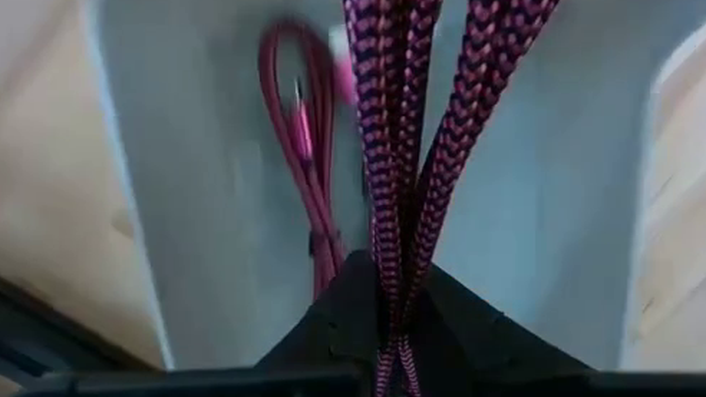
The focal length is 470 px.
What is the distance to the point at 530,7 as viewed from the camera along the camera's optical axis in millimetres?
61

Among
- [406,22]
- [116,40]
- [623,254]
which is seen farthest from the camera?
[623,254]

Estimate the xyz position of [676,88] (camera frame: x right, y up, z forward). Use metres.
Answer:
(0.135, 0.046, 0.191)

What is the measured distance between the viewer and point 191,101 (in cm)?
17.1

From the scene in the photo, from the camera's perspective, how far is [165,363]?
0.201 m

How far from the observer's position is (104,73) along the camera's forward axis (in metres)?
0.163

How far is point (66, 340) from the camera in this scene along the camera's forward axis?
183 millimetres

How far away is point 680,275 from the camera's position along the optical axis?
220 millimetres

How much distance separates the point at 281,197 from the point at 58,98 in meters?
0.089

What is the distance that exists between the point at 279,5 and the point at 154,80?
0.052 m

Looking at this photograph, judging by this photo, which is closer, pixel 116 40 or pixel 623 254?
pixel 116 40

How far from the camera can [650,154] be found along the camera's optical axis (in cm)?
20.0

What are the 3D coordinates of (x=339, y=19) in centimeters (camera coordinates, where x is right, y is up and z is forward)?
(-0.5, 6.4, 16.6)

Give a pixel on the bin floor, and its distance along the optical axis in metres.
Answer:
[524, 177], 0.196 metres

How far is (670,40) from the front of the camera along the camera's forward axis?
0.185 meters

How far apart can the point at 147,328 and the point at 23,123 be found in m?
0.095

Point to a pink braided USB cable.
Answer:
[398, 105]

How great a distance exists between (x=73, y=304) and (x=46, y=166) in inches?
2.32

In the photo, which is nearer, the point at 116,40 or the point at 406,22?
the point at 406,22
